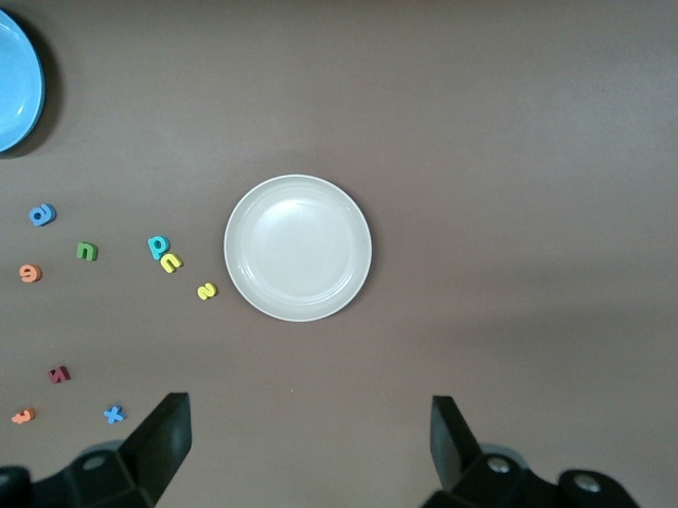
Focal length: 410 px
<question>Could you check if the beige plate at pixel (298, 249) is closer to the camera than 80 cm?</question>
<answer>yep</answer>
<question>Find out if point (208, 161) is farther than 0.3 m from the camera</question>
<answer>yep</answer>
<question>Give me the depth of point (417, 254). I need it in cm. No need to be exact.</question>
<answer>About 56 cm from the camera.</answer>
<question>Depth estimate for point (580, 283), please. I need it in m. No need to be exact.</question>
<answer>The depth is 0.56 m.</answer>
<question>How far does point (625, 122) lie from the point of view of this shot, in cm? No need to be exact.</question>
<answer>The camera is 52 cm from point (625, 122).</answer>
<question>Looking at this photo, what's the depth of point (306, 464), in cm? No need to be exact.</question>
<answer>Maybe 62 cm.</answer>
